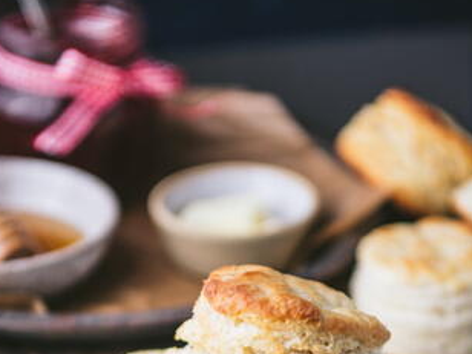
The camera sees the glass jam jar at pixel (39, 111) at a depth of nine hundred nine millimetres.
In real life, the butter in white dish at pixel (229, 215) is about fifty-two millimetres long.
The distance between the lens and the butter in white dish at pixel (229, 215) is eight hundred sixty-four millimetres.
